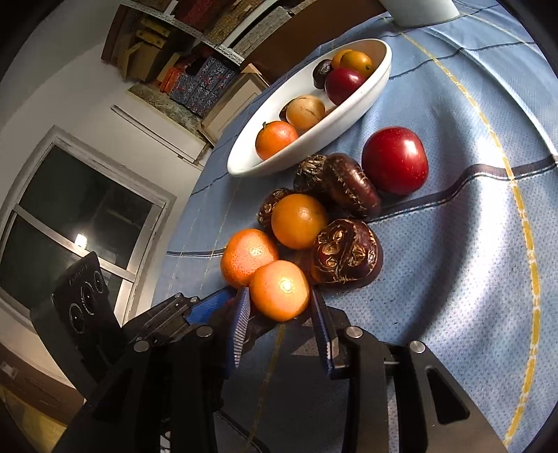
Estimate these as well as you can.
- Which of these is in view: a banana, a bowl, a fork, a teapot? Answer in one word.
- Bowl
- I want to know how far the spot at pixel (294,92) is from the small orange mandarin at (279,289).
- 32.7 cm
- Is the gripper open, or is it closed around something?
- Closed around something
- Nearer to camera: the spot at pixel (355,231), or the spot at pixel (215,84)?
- the spot at pixel (355,231)
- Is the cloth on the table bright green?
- No, it's blue
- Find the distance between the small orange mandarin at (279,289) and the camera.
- 11.2 cm
